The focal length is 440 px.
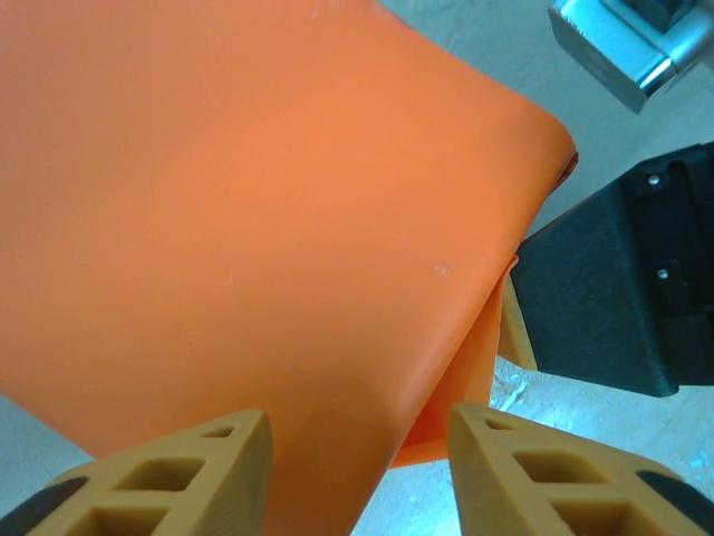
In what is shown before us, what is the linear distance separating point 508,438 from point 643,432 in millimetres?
173

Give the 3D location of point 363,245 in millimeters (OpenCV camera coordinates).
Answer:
(3, -5, 117)

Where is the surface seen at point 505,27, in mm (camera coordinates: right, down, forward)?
(82, -127, 231)

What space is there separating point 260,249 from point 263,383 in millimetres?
34

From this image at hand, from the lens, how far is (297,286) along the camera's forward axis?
0.113m

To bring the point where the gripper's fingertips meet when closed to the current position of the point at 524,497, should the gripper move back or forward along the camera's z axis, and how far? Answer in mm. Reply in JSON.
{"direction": "back", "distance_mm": 36}

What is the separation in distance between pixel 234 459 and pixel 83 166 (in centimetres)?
8.6

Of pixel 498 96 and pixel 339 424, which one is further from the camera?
pixel 498 96

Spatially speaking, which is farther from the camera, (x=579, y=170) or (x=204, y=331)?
(x=579, y=170)

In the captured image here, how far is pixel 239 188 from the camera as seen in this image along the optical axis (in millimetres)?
115

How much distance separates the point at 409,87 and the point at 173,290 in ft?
0.285

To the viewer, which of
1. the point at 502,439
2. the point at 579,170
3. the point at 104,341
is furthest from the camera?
the point at 579,170

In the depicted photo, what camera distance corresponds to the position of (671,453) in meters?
0.200

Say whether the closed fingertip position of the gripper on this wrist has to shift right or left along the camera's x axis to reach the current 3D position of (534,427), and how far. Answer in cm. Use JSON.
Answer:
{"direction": "right", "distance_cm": 3.2}

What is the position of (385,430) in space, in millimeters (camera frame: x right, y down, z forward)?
(8, 41, 107)

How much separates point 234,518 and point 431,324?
0.065 m

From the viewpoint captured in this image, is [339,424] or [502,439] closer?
[502,439]

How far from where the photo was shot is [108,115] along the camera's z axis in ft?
0.376

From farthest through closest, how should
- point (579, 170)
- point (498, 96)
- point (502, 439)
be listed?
point (579, 170), point (498, 96), point (502, 439)

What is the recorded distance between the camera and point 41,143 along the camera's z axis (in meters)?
0.111

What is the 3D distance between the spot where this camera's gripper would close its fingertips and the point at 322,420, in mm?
16

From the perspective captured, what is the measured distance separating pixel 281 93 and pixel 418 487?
0.516 feet

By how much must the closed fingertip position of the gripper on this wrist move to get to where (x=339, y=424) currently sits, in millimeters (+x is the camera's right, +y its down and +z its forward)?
(-4, 5, 13)

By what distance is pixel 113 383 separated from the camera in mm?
102

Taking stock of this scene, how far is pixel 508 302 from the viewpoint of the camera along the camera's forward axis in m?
0.136

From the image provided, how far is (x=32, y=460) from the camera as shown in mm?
155

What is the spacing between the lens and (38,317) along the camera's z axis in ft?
0.337
